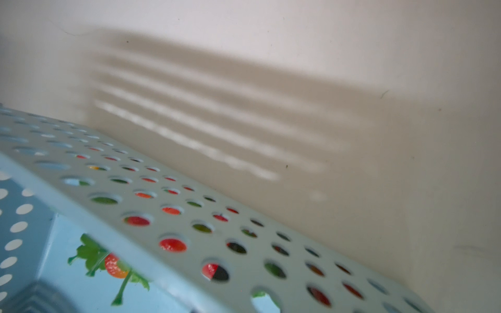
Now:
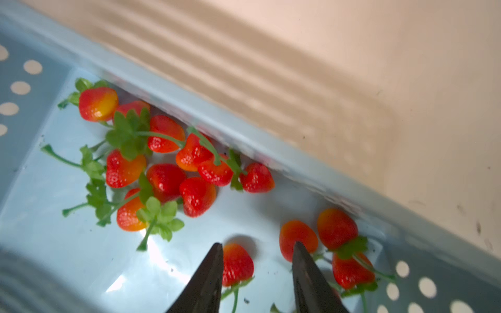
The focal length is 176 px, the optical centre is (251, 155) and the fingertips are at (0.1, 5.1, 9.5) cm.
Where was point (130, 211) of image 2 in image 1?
[113, 261]
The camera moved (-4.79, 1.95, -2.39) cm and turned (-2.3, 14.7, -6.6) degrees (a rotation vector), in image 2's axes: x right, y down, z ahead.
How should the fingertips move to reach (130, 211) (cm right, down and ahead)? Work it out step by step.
In image 1: (113, 261)
Lens distortion: small
Without the rotation = (113, 261) rotated by (2.3, -14.7, 6.6) degrees = (9, 258)
Shift in x = 9 − 130 = -121 px
Pixels from centre = 9 − 251 = -242 px
Depth = (focal length × move right − pixels from centre × move ahead) ÷ shift = (176 × (-4.79) − (-242) × (-2.39)) ÷ (-121) = (-843.04 − 578.38) ÷ (-121) = -1421.42 ÷ (-121) = 11.7 cm
Right of the camera ≈ -8.1 cm
Down from the camera ≈ 3.5 cm
Offset = (right, down, depth) − fingertips = (-8.1, 3.5, 11.7) − (0.1, 5.1, 9.5) = (-8.2, -1.6, 2.2) cm
Between the fingers? no
